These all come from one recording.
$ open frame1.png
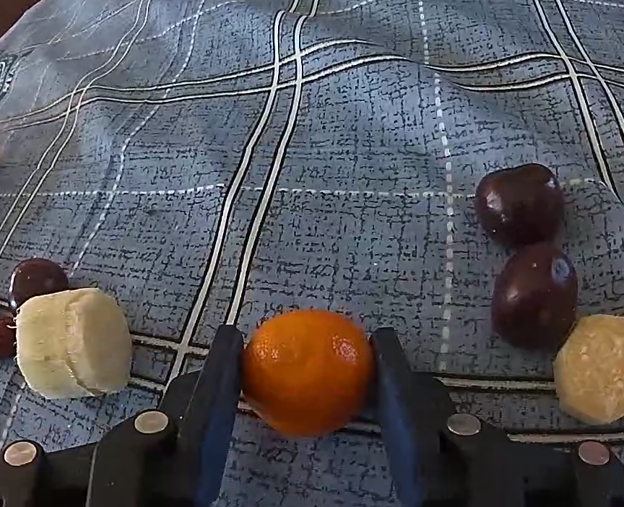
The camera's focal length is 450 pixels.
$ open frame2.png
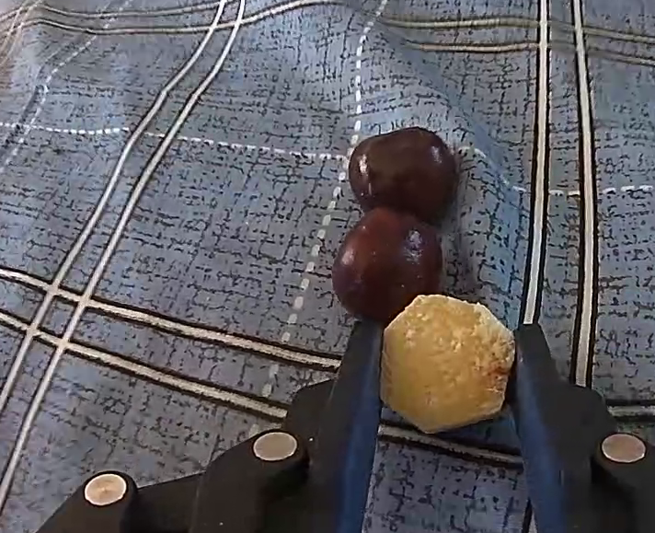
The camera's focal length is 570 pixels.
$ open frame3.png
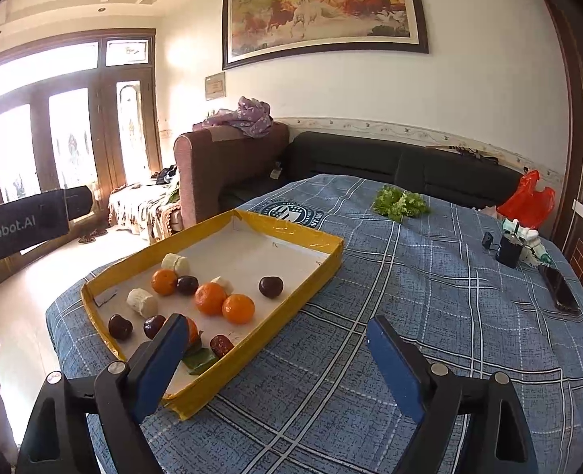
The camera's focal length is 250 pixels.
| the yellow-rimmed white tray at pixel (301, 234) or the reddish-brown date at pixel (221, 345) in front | The reddish-brown date. |
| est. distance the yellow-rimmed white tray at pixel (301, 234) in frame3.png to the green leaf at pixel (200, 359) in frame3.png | 25.4 centimeters. |
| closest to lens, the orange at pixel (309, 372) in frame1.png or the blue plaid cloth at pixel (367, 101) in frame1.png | The orange. |
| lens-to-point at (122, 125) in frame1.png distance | 22.4 centimeters. |
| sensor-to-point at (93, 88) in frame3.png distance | 179.9 centimeters. |
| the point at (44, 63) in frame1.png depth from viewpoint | 31.8 centimeters. |
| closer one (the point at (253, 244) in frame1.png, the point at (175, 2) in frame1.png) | The point at (253, 244) in frame1.png. |
